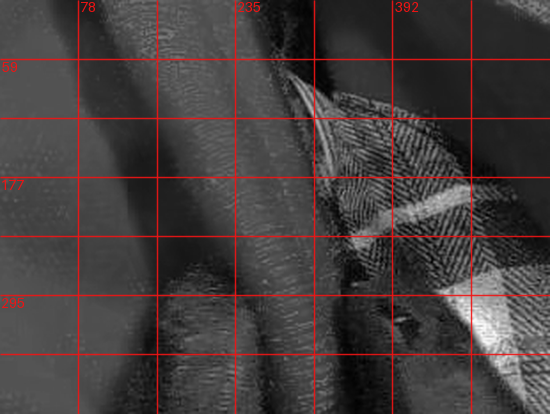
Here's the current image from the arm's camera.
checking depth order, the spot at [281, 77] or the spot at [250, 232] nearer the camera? The spot at [250, 232]
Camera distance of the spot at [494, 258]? 9.9 cm
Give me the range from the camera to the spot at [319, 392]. 8.0 cm
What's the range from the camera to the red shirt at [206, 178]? 8.7 cm
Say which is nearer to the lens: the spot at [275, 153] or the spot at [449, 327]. The spot at [449, 327]
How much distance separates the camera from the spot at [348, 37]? 11.3 cm
